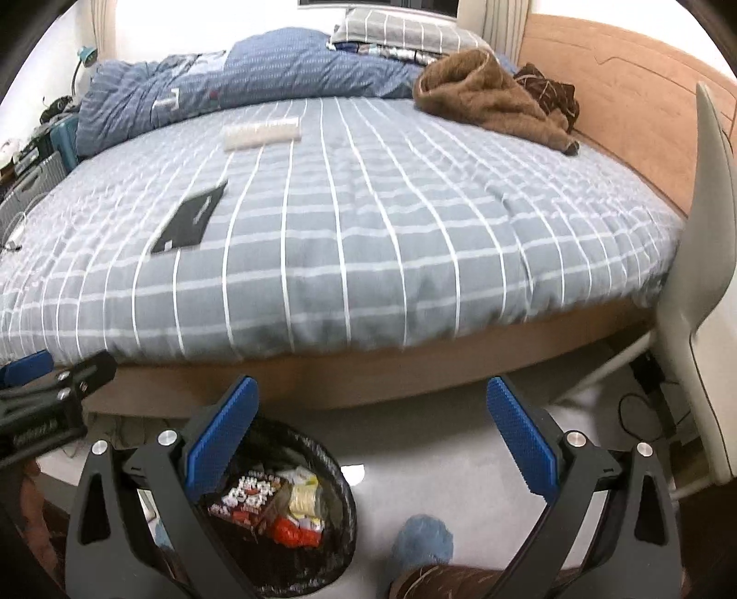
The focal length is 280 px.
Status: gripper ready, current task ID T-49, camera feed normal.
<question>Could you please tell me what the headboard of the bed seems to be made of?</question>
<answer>Wood</answer>
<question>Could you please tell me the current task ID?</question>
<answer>T-49</answer>
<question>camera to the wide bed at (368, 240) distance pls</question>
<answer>about 24.1 centimetres</answer>
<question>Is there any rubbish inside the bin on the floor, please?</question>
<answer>Yes, there is.</answer>
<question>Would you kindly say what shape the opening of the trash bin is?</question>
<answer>Round</answer>
